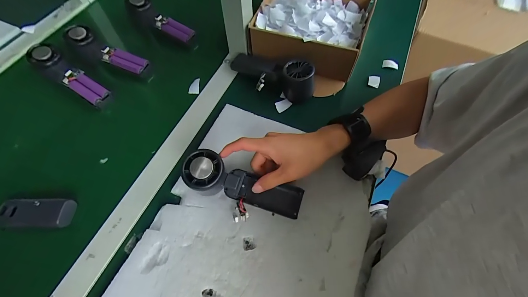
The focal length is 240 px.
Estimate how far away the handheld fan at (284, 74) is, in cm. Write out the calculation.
Edges: (230, 68), (314, 77)
Real size ~ 15.2 cm
Apparent size = sqrt((314 - 230)**2 + (77 - 68)**2) = 84 px
Depth = focal length * real size / apparent size = 240 * 15.2 / 84 = 43.4 cm
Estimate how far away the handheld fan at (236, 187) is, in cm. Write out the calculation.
Edges: (183, 162), (299, 211)
Real size ~ 17.0 cm
Apparent size = sqrt((299 - 183)**2 + (211 - 162)**2) = 126 px
Depth = focal length * real size / apparent size = 240 * 17.0 / 126 = 32.4 cm
